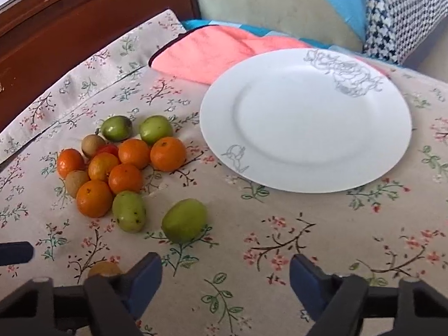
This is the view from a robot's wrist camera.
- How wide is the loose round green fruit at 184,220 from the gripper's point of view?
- 1.4 inches.
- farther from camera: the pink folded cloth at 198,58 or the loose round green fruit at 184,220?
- The pink folded cloth.
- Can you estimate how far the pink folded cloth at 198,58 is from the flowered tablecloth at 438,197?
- 12.3 inches.
